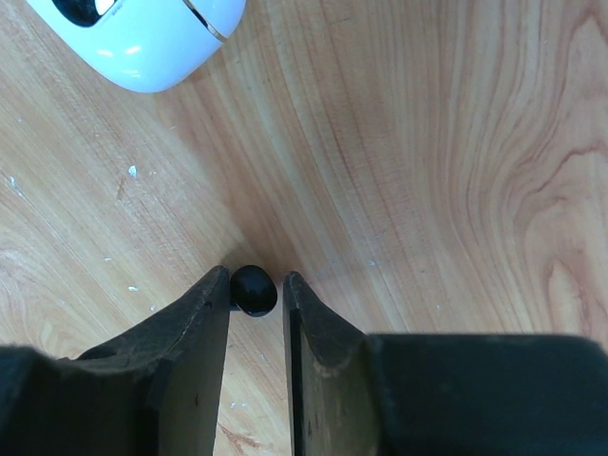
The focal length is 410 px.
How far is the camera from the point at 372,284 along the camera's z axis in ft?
0.52

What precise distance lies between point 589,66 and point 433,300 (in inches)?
3.58

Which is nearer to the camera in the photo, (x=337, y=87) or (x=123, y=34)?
(x=123, y=34)

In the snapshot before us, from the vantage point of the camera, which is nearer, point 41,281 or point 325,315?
point 325,315

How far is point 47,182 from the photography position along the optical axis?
0.13 metres

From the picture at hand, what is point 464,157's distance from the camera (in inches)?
5.30

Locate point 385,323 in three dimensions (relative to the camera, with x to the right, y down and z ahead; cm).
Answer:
(3.2, 3.8, 16.7)

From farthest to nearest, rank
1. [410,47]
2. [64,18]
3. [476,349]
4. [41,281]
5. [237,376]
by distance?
[237,376] > [41,281] > [410,47] > [64,18] > [476,349]

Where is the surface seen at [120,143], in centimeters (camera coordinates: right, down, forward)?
(-5.7, -2.6, 12.2)

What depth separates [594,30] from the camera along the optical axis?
119 mm

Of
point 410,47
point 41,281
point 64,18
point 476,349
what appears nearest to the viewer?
point 476,349

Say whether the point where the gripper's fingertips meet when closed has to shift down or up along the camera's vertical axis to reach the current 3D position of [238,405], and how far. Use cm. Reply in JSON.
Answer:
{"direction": "down", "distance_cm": 6.4}

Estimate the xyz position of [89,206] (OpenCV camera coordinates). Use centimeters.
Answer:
(-7.2, -0.7, 13.1)

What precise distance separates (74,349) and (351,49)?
0.509 feet

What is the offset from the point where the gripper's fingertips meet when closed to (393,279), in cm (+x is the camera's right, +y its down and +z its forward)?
(5.1, 0.2, 0.8)

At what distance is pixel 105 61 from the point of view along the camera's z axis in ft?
0.30

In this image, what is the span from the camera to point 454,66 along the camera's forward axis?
4.73 inches

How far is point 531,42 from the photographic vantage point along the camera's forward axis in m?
0.12

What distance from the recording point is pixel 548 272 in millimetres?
161

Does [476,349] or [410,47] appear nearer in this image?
[476,349]

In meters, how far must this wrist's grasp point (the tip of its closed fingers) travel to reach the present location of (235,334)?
0.03

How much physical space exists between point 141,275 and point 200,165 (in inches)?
1.96

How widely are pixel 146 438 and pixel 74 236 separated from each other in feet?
0.33

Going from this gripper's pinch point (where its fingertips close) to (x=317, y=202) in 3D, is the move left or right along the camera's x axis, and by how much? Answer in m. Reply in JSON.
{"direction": "right", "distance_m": 0.022}

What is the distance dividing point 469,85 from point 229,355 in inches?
5.25

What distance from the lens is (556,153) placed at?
0.14 meters

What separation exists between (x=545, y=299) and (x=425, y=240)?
0.196ft
